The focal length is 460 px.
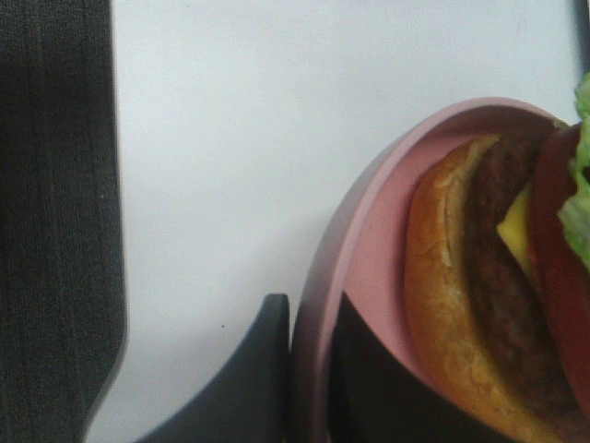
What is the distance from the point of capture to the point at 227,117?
9.41 inches

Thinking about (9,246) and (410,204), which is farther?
(9,246)

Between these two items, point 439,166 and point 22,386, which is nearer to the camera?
point 439,166

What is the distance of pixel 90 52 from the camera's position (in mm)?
200

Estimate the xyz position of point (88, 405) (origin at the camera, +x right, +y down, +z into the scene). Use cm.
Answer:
(-8.3, 8.0, 18.6)

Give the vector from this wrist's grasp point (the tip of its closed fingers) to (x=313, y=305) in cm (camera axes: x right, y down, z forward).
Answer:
(0.4, -0.9, -2.0)

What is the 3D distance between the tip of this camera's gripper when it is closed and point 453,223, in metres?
0.051

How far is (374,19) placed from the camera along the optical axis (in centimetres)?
28.9

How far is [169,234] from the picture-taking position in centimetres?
22.2

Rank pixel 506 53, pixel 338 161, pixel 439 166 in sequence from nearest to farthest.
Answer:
pixel 439 166, pixel 338 161, pixel 506 53

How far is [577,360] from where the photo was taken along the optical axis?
10.3 cm

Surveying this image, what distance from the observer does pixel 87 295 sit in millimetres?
189

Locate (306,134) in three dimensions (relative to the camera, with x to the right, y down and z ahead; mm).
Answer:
(6, -39, 259)

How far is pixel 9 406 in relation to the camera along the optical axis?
6.84 inches

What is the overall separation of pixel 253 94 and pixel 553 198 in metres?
0.171

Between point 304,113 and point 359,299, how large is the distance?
0.152 metres

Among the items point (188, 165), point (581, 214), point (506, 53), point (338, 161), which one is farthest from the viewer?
point (506, 53)

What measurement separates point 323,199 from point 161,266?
9.5 cm

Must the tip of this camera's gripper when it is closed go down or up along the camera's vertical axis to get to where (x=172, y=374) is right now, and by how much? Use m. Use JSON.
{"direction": "down", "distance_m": 0.048}

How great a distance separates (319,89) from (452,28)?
12.2cm

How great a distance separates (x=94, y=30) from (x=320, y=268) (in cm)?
16.1

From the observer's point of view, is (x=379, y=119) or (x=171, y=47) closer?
(x=171, y=47)

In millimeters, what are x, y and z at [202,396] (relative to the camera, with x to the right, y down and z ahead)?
(-14, 30, 72)

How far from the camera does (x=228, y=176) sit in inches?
9.29

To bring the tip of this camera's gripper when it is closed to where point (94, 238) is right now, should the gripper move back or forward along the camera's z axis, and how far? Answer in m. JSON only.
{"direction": "forward", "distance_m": 0.072}

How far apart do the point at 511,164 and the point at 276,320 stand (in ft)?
0.251

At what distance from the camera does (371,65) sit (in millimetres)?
284
